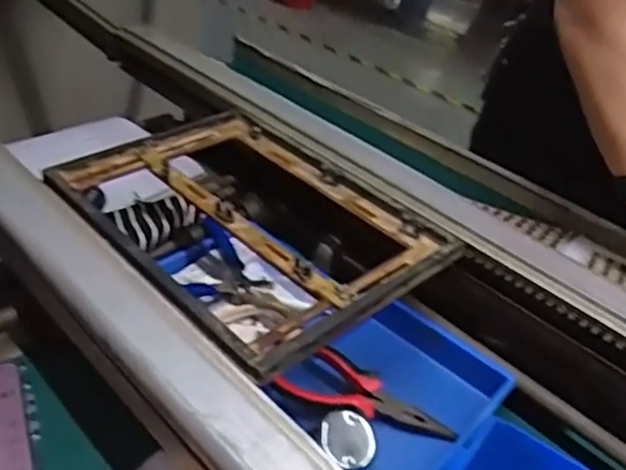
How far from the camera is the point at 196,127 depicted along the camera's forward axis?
66.1cm

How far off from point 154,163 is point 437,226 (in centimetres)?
26.0

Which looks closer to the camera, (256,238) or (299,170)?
(256,238)

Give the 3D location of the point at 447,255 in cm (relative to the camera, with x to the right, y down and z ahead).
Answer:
(10.9, 1.6, 52.0)

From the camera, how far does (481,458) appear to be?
0.481m

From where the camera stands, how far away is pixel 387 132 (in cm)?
83.0

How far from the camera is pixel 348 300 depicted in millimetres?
468

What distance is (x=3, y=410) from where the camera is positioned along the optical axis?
48.8 centimetres

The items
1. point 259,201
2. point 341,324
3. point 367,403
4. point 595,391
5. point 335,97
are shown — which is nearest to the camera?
point 341,324

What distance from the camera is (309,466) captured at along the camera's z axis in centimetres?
34.8

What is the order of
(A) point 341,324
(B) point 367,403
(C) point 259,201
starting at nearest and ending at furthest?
(A) point 341,324, (B) point 367,403, (C) point 259,201

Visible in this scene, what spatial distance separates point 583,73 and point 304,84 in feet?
1.457

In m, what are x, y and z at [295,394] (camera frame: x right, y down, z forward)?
(-0.013, 0.118, 0.481)

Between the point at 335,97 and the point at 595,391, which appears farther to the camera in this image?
the point at 335,97

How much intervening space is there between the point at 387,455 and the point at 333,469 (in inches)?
5.06

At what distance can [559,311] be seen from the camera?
1.622 ft

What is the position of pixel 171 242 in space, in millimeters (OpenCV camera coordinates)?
(-137, 7, 630)

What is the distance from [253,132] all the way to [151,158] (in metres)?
0.113

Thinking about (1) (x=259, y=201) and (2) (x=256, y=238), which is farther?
(1) (x=259, y=201)

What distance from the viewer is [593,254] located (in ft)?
2.023

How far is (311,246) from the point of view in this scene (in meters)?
0.651

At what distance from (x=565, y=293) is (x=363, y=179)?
8.26 inches

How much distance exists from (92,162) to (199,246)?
12.4 centimetres
